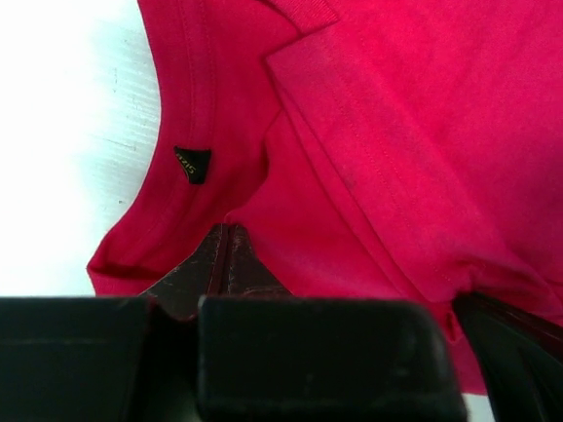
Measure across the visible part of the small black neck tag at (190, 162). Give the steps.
Physical span ≈ 1.4 cm
Edges: (189, 182), (192, 151)
Span in the image = sqrt((192 - 189)^2 + (182 - 151)^2) = 31 px
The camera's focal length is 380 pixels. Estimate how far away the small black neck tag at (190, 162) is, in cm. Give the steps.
Distance = focal length * physical span / span in the image = 380 * 1.4 / 31 = 17.2 cm
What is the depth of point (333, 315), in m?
0.033
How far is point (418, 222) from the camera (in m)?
0.180
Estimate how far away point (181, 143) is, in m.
0.167
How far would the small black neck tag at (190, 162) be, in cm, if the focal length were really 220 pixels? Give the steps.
Distance = focal length * physical span / span in the image = 220 * 1.4 / 31 = 9.9 cm
